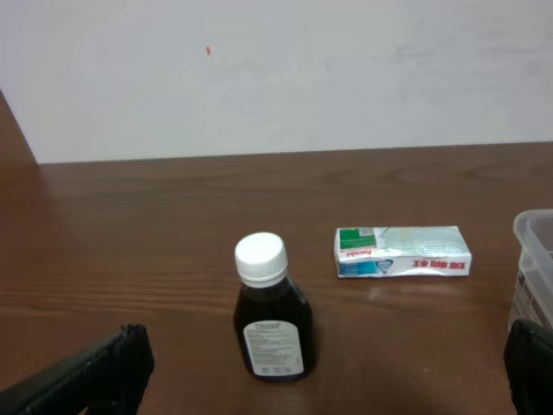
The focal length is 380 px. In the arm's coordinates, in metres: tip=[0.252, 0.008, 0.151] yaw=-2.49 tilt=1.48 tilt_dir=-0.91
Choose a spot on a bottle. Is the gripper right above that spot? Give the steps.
Bottle: at (272, 318)
Spot straight below the gripper: below the picture
Error right in the picture ~ -0.034 m
Error up in the picture ~ 0.099 m
Picture right, in the arm's axes = (cos(yaw), sin(yaw)) = (cos(-2.49), sin(-2.49)) = (-0.795, -0.606)
Picture up, in the arm's axes = (-sin(yaw), cos(yaw)) = (0.606, -0.795)
Move = error right * picture right + error up * picture up = -0.034 * (-0.795, -0.606) + 0.099 * (0.606, -0.795) = (0.087, -0.058) m
Goal = tip + move = (0.252, 0.008) + (0.087, -0.058) = (0.339, -0.050) m
Length of the move = sqrt(0.087**2 + (-0.058)**2) = 0.105 m
Lined up (within 0.02 m)? 0.105 >= 0.02, so no
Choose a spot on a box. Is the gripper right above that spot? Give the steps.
Box: at (379, 253)
Spot straight below the gripper: below the picture
Error right in the picture ~ 0.047 m
Error up in the picture ~ 0.202 m
Picture right, in the arm's axes = (cos(yaw), sin(yaw)) = (cos(-2.49), sin(-2.49)) = (-0.795, -0.606)
Picture up, in the arm's axes = (-sin(yaw), cos(yaw)) = (0.606, -0.795)
Move = error right * picture right + error up * picture up = 0.047 * (-0.795, -0.606) + 0.202 * (0.606, -0.795) = (0.085, -0.189) m
Goal = tip + move = (0.252, 0.008) + (0.085, -0.189) = (0.337, -0.181) m
Length of the move = sqrt(0.085**2 + (-0.189)**2) = 0.207 m
Lined up (within 0.02 m)? 0.207 >= 0.02, so no
